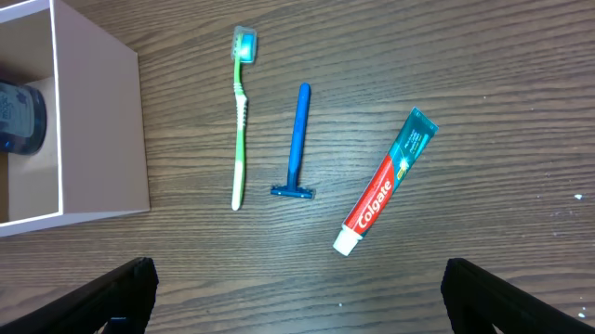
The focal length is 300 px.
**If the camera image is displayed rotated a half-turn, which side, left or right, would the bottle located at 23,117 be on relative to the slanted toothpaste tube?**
Right.

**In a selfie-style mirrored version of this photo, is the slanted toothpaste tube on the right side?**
No.

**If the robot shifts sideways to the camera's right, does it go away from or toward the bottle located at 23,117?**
Away from.

